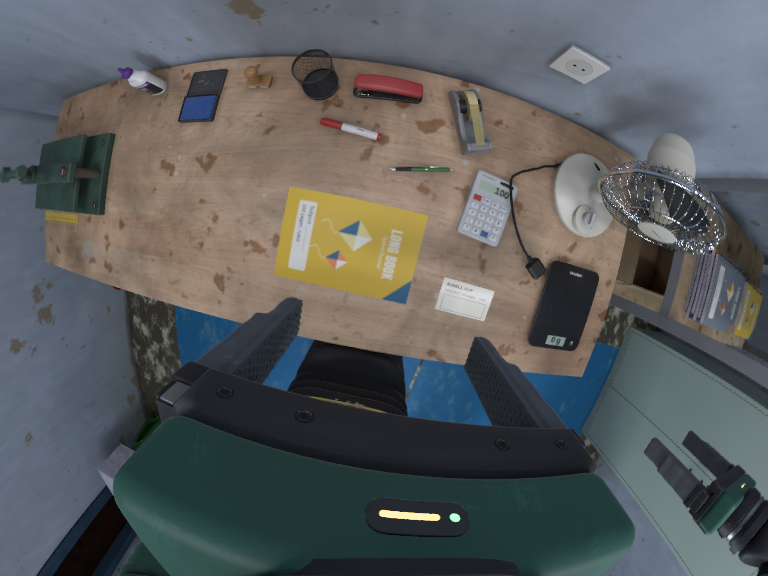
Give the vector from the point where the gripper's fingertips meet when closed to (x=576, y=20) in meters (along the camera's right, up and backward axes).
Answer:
(0.270, 0.408, -0.044)

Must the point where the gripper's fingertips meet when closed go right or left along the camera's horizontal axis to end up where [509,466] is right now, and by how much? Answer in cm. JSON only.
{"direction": "right", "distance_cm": 2.8}

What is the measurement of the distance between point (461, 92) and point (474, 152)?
134 millimetres

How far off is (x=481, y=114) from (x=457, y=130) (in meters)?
0.06

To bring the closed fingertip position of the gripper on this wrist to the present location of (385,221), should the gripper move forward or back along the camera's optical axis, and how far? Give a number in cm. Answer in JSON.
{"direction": "forward", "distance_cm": 42.7}

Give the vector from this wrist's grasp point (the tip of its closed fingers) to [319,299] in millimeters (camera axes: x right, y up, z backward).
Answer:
(-146, 5, -467)

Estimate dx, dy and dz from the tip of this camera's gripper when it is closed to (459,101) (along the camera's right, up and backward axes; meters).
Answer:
(0.150, 0.406, -0.316)

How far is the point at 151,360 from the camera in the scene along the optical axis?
1.63 metres

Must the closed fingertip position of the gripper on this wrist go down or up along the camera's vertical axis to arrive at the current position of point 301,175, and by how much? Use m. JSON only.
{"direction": "up", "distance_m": 0.272}

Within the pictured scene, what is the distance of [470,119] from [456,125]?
0.124 ft

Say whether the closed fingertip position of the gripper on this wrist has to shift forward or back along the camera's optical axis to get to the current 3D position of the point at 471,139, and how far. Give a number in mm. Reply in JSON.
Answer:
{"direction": "forward", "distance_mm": 364}

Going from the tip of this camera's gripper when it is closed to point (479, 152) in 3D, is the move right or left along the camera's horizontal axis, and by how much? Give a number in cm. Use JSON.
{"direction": "right", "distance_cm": 19.8}

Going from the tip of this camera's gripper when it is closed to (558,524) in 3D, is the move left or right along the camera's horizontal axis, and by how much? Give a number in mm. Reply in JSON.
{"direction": "right", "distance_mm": 33}

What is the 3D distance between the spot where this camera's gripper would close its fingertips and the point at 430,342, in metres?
0.51

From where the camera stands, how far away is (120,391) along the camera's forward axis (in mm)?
1459

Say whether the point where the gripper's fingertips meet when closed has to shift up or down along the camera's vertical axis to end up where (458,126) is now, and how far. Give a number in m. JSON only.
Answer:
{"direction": "up", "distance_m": 0.365}

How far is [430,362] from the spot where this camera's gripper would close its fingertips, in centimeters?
149.9

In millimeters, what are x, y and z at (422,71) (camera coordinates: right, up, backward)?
(85, 481, -530)

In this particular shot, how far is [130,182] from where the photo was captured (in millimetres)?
573

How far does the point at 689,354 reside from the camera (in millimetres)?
1079
